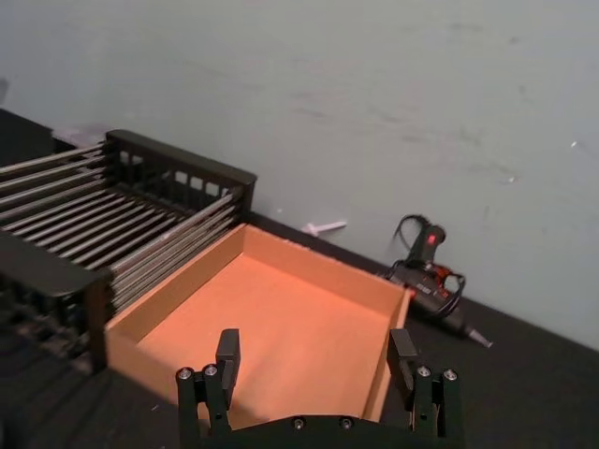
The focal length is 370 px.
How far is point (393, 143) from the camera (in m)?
0.432
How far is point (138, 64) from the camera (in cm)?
55.3
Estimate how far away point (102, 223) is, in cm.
43.0
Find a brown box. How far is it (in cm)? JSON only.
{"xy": [313, 317], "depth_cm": 37.1}
